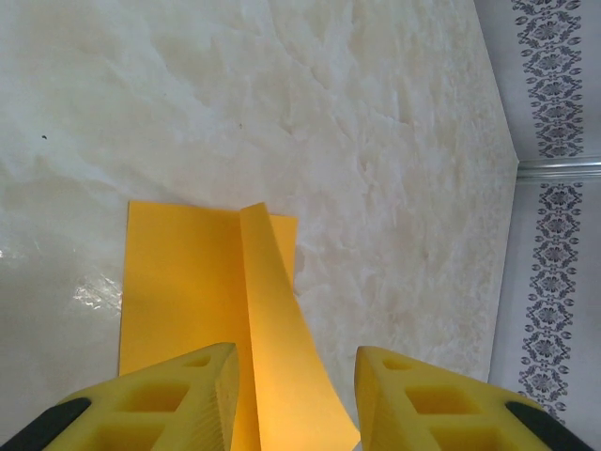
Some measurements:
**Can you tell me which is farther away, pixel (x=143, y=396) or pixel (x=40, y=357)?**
Pixel (x=40, y=357)

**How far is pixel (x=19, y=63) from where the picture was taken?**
About 0.112 m

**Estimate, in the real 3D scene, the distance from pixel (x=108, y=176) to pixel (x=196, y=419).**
About 0.104 m

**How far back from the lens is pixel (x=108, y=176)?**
About 0.134 m

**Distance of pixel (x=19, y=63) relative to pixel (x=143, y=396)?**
About 0.108 m

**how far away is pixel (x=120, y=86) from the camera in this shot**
About 0.136 m

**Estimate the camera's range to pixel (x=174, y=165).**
About 0.155 m

